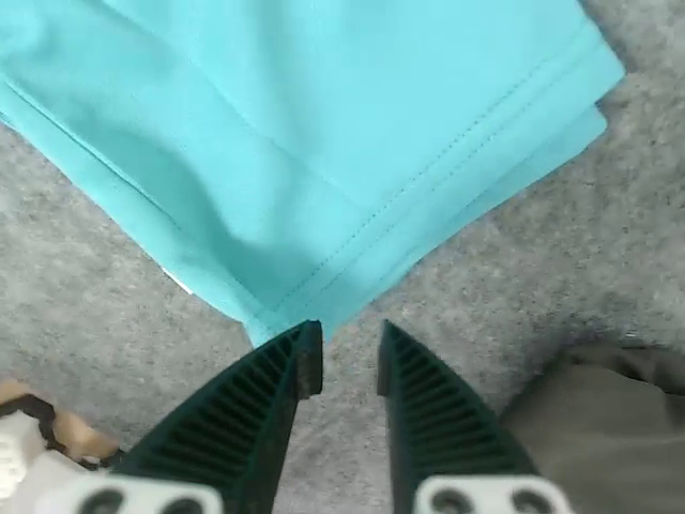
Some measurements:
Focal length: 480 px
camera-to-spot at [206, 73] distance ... 6 inches
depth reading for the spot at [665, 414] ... 7 inches
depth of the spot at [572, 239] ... 7 inches
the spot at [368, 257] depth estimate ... 7 inches
